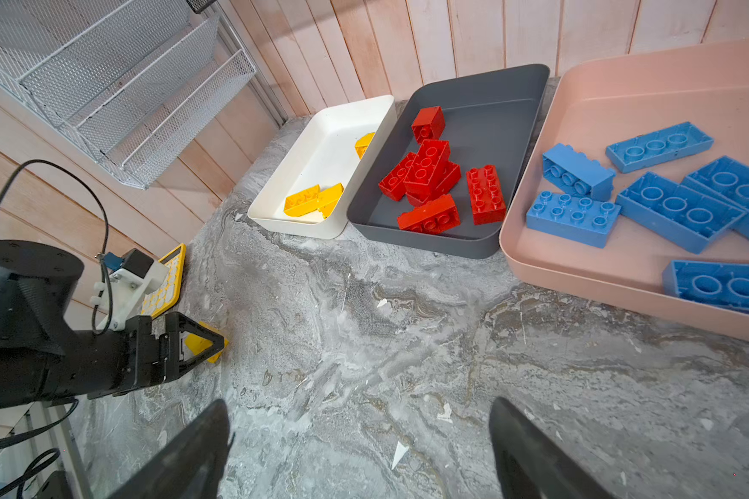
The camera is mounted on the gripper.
So in this frame, is the gripper off to the left or the right of the yellow brick @ (x=362, y=144)?
left
hey, is the gripper to the right of the yellow lego @ (x=302, y=203) right now? Write 1 for yes and 0 for no.
1
To steer the gripper toward the yellow brick @ (x=362, y=144), which vertical direction in the image is correct?
up
Would the gripper fingertips overshoot the yellow lego @ (x=302, y=203) given a forward move of 200 mm? Write 1 for yes and 0 for no.
0
